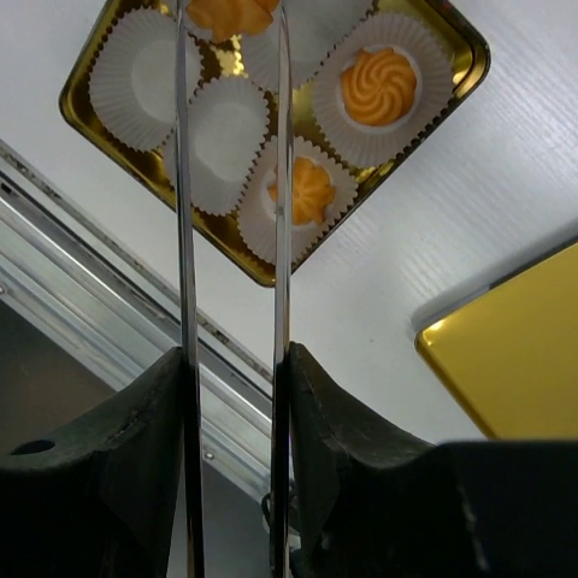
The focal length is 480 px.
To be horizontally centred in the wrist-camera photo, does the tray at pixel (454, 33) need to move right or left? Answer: left
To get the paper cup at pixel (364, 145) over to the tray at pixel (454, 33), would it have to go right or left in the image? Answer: right
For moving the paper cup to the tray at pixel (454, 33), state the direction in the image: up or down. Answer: up
